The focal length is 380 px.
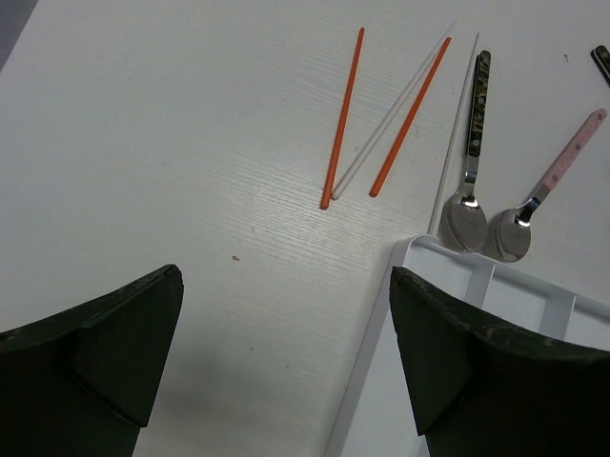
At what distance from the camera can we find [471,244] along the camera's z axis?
33.6cm

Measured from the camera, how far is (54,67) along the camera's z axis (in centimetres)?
33.4

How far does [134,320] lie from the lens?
107 mm

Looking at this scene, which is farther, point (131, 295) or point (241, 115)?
point (241, 115)

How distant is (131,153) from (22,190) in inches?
3.75

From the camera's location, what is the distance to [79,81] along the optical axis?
1.098ft

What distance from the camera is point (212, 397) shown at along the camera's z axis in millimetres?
314

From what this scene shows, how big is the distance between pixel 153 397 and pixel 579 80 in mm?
492

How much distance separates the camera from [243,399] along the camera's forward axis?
12.45 inches

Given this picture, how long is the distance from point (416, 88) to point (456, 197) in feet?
0.385

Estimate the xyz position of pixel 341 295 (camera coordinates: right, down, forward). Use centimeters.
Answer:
(3.9, 5.7, 33.7)

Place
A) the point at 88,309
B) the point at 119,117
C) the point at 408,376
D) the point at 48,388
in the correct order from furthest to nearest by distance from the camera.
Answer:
the point at 119,117 > the point at 408,376 > the point at 88,309 > the point at 48,388

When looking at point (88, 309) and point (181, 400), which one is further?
point (181, 400)

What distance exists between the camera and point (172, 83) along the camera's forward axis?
1.129ft

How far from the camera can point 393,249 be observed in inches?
13.67

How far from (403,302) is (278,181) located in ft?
0.765

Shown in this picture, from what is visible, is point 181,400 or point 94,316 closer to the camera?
point 94,316

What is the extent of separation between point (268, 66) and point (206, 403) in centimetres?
31.0

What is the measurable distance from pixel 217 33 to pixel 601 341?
1.554 ft

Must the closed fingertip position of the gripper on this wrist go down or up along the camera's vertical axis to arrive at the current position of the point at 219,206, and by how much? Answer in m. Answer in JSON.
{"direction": "up", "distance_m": 0.040}

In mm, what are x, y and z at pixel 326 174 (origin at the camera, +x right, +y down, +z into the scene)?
(27, -54, 350)

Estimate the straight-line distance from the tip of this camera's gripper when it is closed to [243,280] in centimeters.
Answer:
18.6

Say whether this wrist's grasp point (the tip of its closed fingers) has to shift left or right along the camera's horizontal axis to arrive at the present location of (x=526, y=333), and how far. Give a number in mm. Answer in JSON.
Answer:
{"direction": "right", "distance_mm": 55}

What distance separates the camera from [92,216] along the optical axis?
0.321m

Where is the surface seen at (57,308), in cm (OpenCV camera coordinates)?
(-20.0, 6.4, 30.8)

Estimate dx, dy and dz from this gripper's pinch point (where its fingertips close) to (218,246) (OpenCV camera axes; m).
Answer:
(-0.064, -0.004, 0.181)

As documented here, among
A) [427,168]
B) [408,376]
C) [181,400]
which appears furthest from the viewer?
[427,168]
